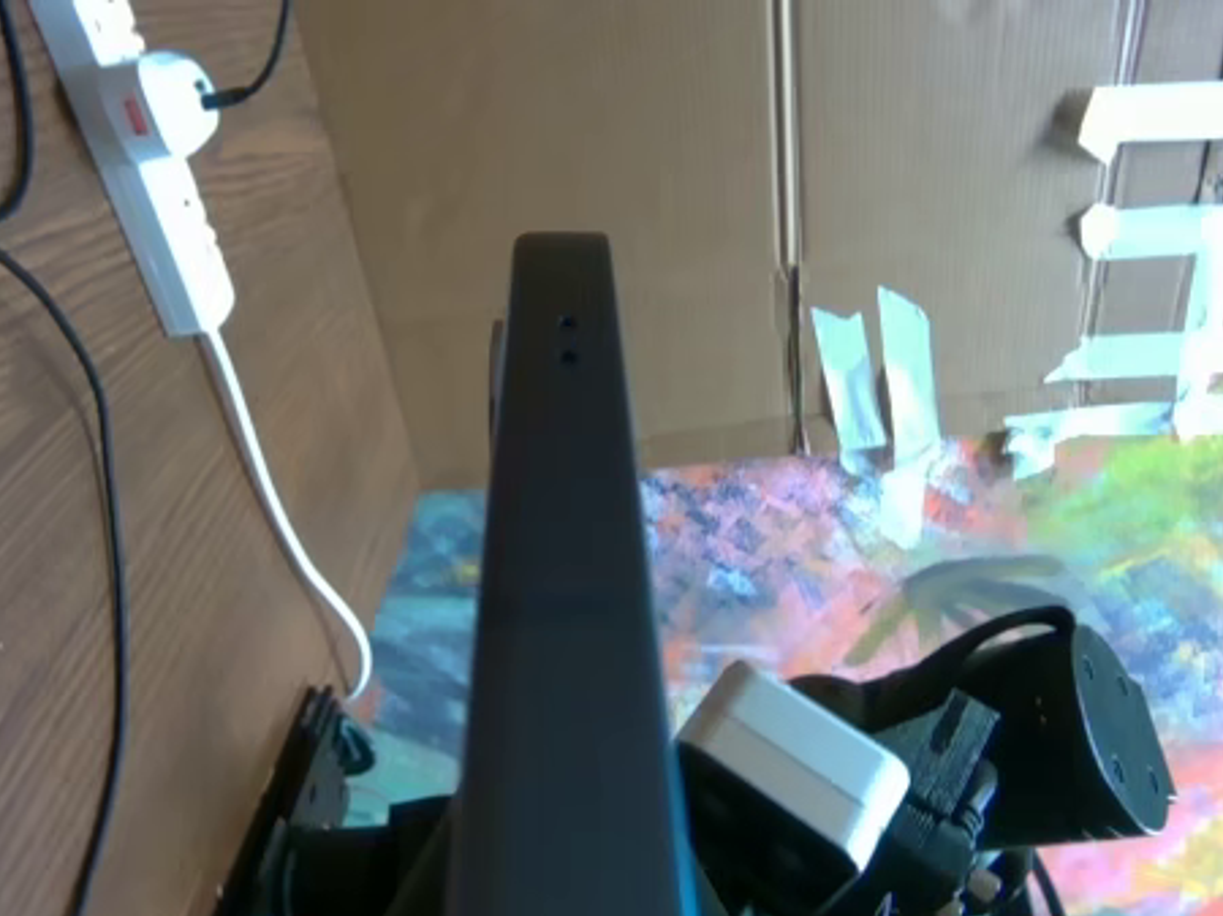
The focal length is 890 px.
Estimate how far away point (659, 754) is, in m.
0.068
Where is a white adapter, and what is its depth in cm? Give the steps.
Pixel: (131, 85)
Edge pixels: (102, 174), (215, 127)
Size in pixels = sqrt((215 - 102)^2 + (174 - 127)^2) = 122 px
Actual size ≈ 6.6 cm
Distance = focal length * actual size / size in pixels = 890 * 6.6 / 122 = 48.1 cm
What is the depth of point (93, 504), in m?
0.447
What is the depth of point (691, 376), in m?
0.966
